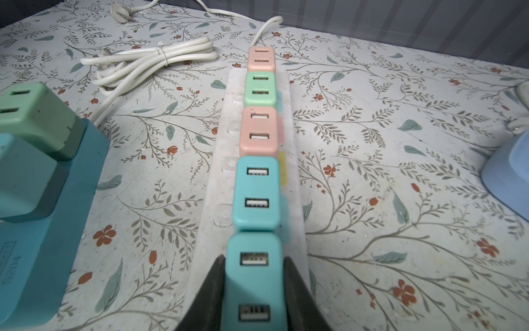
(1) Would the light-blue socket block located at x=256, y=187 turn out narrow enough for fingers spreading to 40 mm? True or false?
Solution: true
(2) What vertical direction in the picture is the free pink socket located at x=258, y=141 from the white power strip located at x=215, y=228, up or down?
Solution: up
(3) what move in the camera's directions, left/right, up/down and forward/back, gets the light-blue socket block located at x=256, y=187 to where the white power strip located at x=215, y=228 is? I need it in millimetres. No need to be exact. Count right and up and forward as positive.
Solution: (-29, -32, +33)
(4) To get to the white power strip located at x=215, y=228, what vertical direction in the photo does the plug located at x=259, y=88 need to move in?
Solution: down
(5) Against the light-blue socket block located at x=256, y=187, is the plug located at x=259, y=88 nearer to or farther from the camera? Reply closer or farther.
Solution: farther
